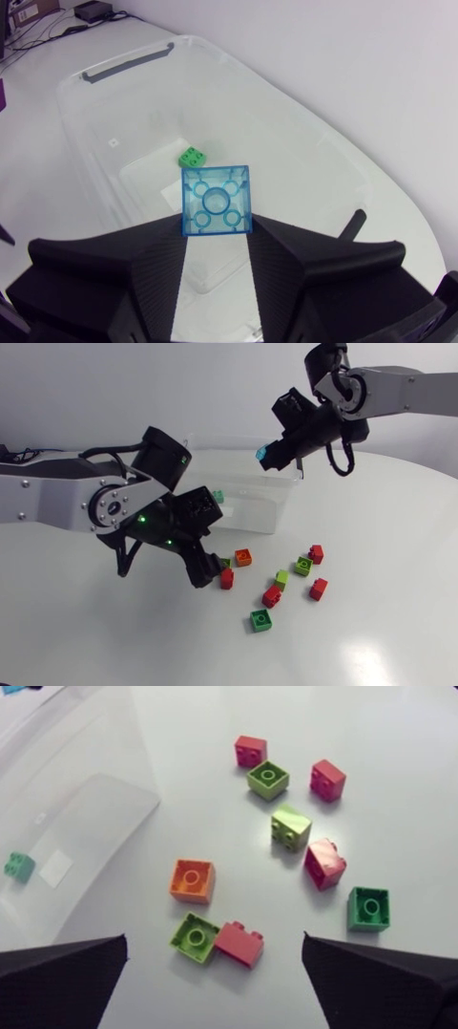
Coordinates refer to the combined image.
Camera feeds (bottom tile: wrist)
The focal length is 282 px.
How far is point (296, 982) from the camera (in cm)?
20.2
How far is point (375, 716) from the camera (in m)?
0.329
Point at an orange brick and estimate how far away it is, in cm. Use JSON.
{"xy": [191, 880], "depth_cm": 24.2}
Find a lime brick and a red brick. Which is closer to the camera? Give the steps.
Lime brick: at (196, 937), depth ≈ 22.1 cm
Red brick: at (238, 942), depth ≈ 19.4 cm
Depths: 19.4 < 22.1
Closer to the camera: red brick
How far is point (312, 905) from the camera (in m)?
0.228
